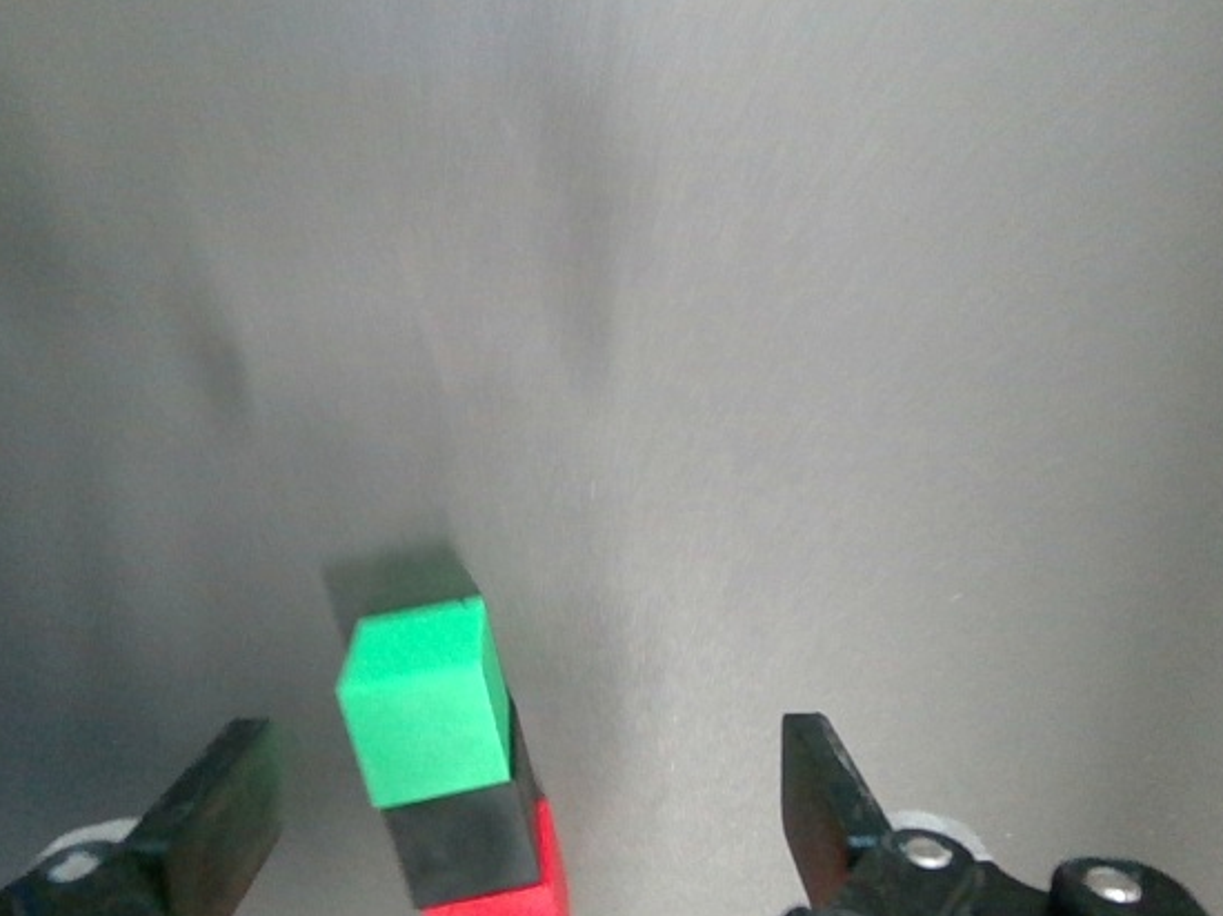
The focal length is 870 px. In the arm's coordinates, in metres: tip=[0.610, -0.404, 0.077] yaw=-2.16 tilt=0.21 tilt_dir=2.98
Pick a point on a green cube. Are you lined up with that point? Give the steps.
Green cube: pixel (425, 699)
Where the gripper would land: (525, 587)
Error right in the picture ≈ -0.025 m
Error up in the picture ≈ -0.008 m
Picture right, in the arm's axes = (cos(yaw), sin(yaw)) = (cos(-2.16), sin(-2.16)) = (-0.556, -0.831)
Picture up, in the arm's axes = (-sin(yaw), cos(yaw)) = (0.831, -0.556)
Move = error right * picture right + error up * picture up = -0.025 * (-0.556, -0.831) + (-0.008) * (0.831, -0.556) = (0.007, 0.025) m
New position = tip + move = (0.610, -0.404) + (0.007, 0.025) = (0.617, -0.379) m
Length of the move = sqrt(0.007^2 + 0.025^2) = 0.026 m
Lined up (within 0.02 m)? 0.026 >= 0.02, so no
